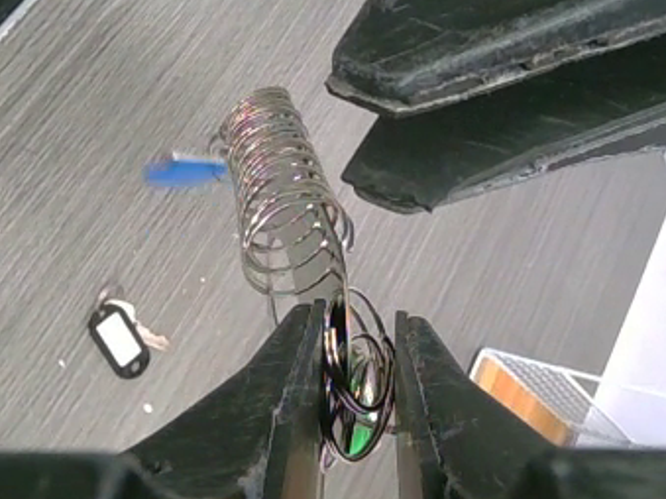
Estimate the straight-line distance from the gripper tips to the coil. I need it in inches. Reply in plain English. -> Around 0.9 in to the coil.
